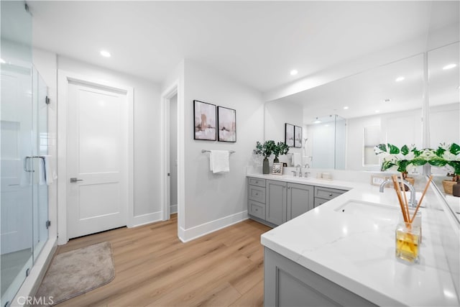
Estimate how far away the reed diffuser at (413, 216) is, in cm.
58.6
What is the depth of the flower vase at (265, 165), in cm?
316.6
